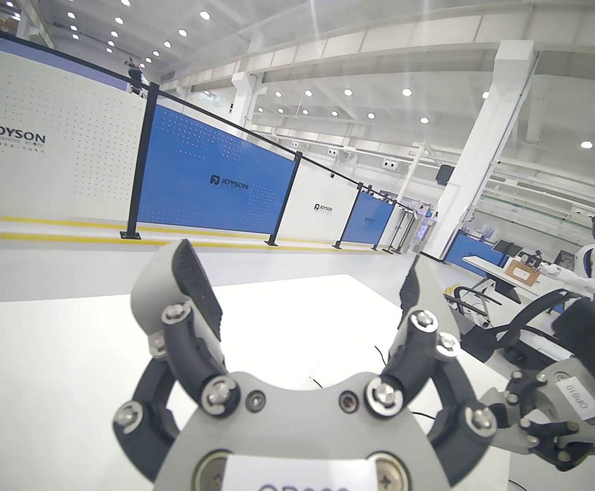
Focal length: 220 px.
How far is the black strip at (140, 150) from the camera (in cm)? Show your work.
True size ≈ 109.1 cm
Edges: (130, 238), (147, 92)
Size in pixels = √((147 − 130)² + (238 − 92)²) = 147 px
Distance = focal length × true size / size in pixels = 220 × 109.1 / 147 = 163.3 cm
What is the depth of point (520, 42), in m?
3.216
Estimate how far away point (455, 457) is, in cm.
5.5
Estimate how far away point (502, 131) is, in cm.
347.9
